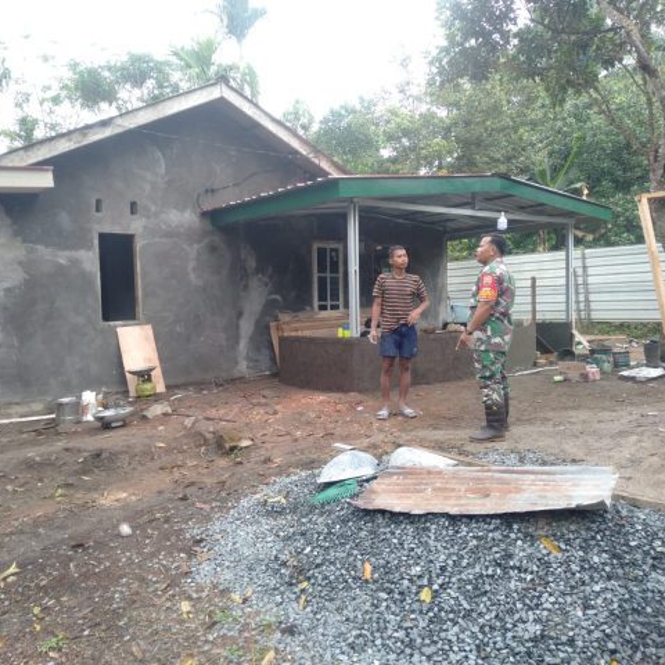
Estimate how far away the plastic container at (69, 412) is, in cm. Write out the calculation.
Edge pixels: (69, 396), (69, 422)
Physical size ≈ 30.4 cm
Size in pixels = 422 - 396 = 26 px
Focal length ≈ 600 px
Depth = focal length × physical size / size in pixels = 600 × 30.4 / 26 = 701.5 cm
